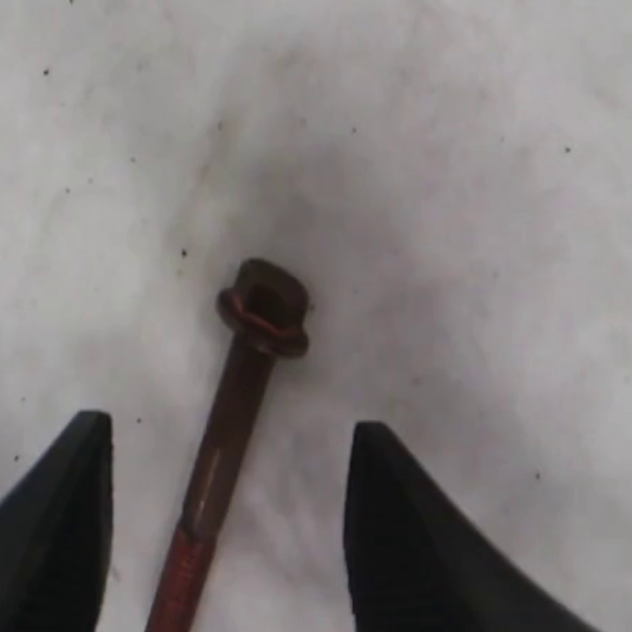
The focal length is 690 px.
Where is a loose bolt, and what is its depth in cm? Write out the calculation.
Position in the image: (221, 454)
Edge pixels: (204, 586), (275, 265)
Apparent size = √((275 − 204)² + (586 − 265)²) = 329 px
Real size ≈ 7.6 cm
Distance from the camera = focal length × real size ÷ apparent size = 690 × 7.6 ÷ 329 = 15.9 cm
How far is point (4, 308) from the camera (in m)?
0.173
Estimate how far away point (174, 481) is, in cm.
16.4
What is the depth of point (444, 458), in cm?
14.7
